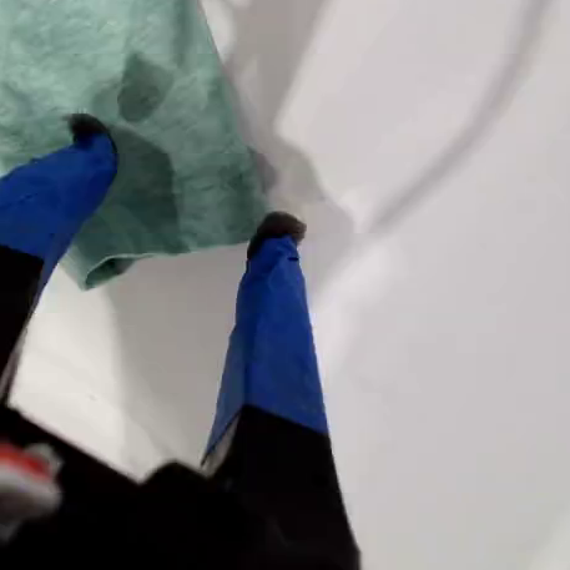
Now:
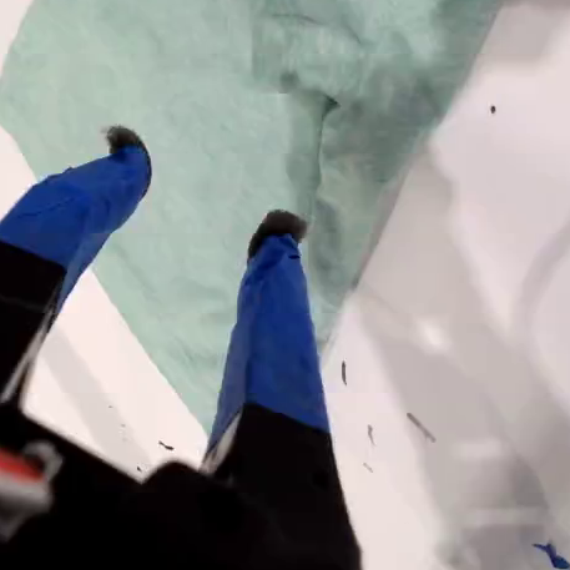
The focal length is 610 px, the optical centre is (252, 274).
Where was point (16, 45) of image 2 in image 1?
out of view
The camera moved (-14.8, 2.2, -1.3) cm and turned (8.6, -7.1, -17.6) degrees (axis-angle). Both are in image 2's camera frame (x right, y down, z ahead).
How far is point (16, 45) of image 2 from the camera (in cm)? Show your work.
Same point in image 1: out of view, so can't triangulate
Estimated depth: about 36.2 cm
